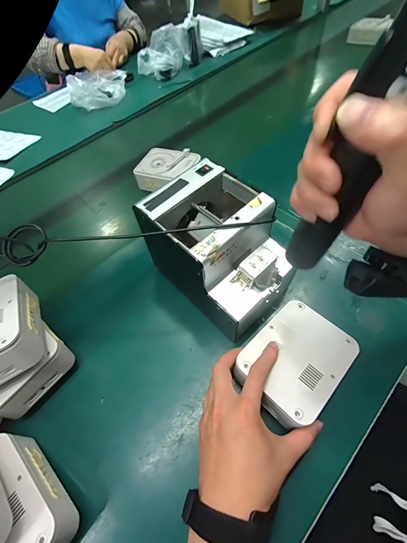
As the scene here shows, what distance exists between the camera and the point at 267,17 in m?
1.05

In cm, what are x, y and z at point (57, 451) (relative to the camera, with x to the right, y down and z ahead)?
(-17.5, 21.5, 31.2)

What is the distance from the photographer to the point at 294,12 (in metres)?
1.05

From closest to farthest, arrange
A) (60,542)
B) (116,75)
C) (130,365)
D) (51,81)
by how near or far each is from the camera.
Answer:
1. (60,542)
2. (130,365)
3. (116,75)
4. (51,81)

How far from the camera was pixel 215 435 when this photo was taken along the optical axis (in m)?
0.25

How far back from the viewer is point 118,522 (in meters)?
0.28

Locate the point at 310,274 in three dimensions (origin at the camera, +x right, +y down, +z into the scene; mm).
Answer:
(169, 5, 411)

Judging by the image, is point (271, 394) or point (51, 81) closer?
point (271, 394)

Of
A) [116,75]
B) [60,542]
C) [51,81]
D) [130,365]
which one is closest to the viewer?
[60,542]

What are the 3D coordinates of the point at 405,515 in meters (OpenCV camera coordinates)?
(0.242, 0.293, 0.313)

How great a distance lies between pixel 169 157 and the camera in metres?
0.56

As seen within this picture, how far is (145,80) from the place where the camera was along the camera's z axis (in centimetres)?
89.9

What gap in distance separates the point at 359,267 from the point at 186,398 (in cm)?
25.5

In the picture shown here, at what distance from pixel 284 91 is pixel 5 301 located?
100.3 cm

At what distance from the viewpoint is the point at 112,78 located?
872 millimetres

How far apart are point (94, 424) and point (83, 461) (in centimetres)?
3.8

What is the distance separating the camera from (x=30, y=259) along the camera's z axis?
30.3 centimetres

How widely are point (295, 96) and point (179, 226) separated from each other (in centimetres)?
86.1

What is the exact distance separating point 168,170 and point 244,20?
1.09 metres

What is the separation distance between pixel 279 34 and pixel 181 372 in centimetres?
121.8

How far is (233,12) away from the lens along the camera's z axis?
113.6 cm

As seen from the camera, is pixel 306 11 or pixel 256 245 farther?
pixel 306 11

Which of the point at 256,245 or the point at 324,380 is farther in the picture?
the point at 256,245
